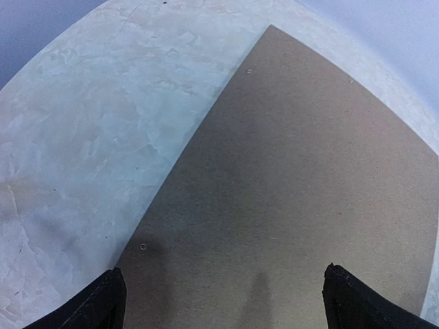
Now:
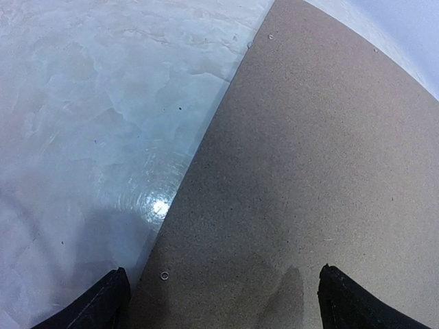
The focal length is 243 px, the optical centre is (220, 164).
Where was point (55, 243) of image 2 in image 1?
[100, 237]
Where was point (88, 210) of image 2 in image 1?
[128, 216]
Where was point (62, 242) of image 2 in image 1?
[106, 237]
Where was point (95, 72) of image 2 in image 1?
[138, 115]
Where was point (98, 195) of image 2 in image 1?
[136, 206]
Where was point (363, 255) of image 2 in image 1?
hidden
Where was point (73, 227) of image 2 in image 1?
[115, 227]
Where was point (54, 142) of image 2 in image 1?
[106, 166]
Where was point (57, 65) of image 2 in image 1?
[108, 106]
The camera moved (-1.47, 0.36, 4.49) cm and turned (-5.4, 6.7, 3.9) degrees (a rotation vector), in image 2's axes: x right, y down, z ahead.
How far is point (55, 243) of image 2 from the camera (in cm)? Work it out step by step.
In image 1: (100, 237)
Lens distortion: too large to triangulate
Estimated depth ≈ 9.1 cm
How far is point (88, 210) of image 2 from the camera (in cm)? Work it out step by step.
In image 1: (128, 216)
Lens distortion: too large to triangulate
Estimated depth ≈ 10.1 cm
